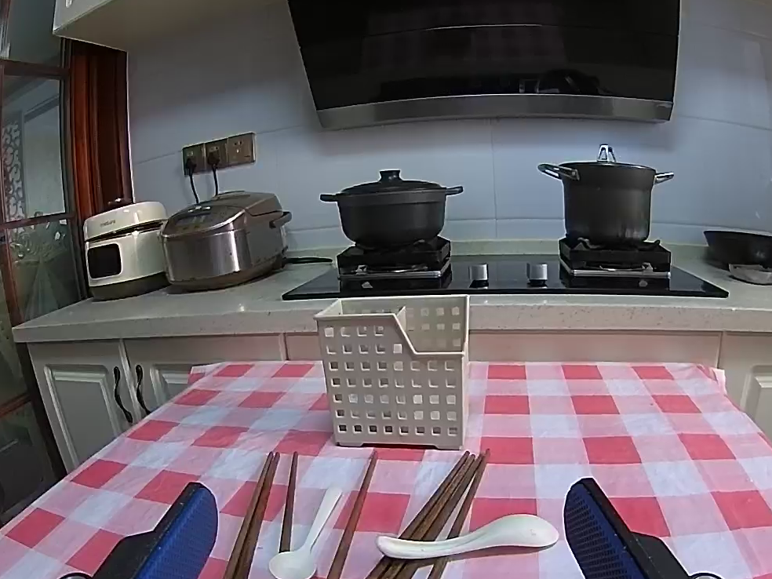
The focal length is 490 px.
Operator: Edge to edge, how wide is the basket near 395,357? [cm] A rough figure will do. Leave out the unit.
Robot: 14
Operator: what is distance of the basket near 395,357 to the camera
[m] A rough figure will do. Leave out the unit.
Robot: 0.48
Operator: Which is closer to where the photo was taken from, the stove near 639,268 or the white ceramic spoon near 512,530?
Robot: white ceramic spoon
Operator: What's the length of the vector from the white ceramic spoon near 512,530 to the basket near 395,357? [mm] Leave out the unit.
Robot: 207
